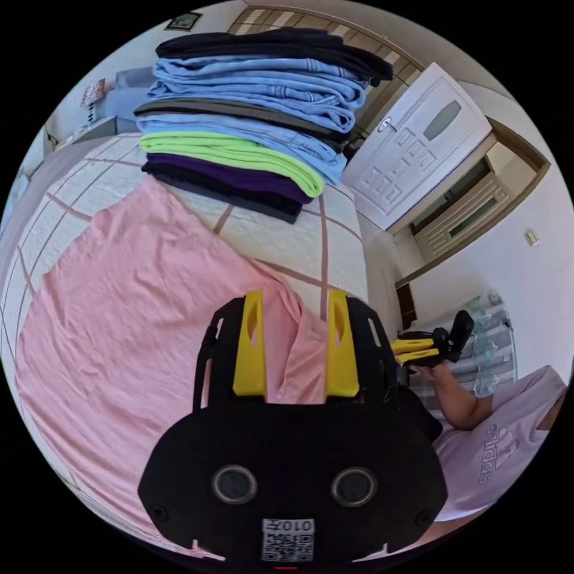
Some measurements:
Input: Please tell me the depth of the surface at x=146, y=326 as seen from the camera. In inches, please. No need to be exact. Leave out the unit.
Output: 6
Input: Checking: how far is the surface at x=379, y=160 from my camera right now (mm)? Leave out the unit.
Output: 1117
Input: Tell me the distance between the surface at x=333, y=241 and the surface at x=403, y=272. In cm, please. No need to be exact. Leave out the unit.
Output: 169
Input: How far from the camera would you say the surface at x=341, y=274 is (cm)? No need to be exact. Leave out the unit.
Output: 29
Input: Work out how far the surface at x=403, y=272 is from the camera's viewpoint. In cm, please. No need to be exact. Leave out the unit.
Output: 154
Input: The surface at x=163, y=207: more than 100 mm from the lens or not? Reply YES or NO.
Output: YES
